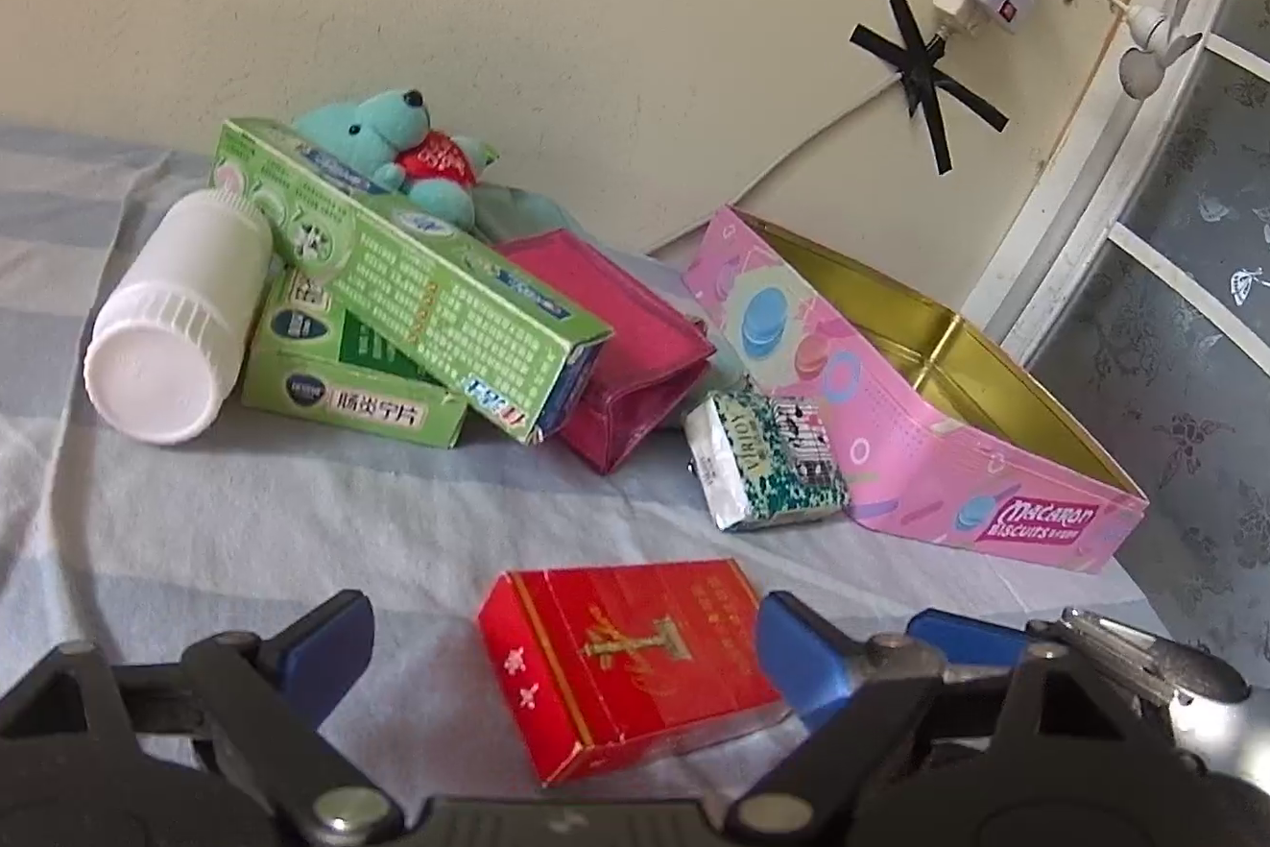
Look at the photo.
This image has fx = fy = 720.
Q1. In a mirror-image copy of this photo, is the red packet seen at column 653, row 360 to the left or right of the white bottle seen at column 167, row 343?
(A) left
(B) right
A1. A

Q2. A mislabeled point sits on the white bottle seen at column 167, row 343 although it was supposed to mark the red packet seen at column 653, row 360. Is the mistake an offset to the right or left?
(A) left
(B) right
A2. A

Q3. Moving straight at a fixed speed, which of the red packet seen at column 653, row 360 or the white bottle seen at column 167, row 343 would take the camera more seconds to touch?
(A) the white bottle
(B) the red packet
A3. B

